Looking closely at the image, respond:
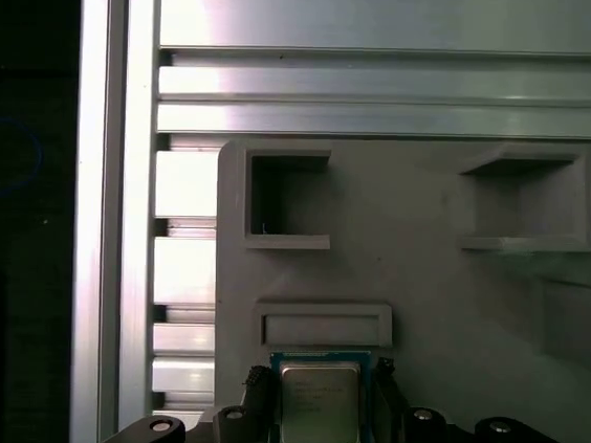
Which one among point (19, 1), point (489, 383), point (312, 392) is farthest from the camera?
point (19, 1)

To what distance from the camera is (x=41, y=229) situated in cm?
104.5

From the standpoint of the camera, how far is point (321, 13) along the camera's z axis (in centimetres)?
19.5

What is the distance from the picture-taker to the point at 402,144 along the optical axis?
18.7cm

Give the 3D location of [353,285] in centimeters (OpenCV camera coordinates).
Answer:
(2.6, 2.8, 18.5)

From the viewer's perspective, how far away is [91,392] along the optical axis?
0.626 ft

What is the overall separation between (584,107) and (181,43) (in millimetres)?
193

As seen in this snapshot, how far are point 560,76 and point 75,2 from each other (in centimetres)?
121.5

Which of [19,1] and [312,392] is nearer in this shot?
[312,392]

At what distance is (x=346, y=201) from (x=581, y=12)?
0.145 meters

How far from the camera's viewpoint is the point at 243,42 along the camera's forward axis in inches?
7.68

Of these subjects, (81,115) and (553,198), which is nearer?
(553,198)

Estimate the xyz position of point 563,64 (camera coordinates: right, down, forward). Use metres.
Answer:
(0.127, -0.075, 0.195)

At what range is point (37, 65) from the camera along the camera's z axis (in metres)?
1.059

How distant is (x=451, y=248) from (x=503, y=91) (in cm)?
8.0

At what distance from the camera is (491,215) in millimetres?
185

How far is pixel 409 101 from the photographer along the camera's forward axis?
19.6 centimetres
